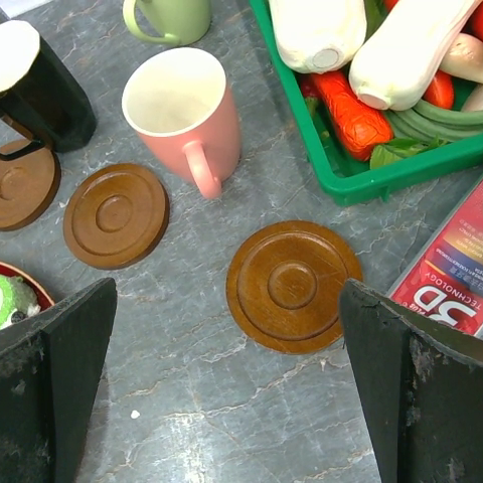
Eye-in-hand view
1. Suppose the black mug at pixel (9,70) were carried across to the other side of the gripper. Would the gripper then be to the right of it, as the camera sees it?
no
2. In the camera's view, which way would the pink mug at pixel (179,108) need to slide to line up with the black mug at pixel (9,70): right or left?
left
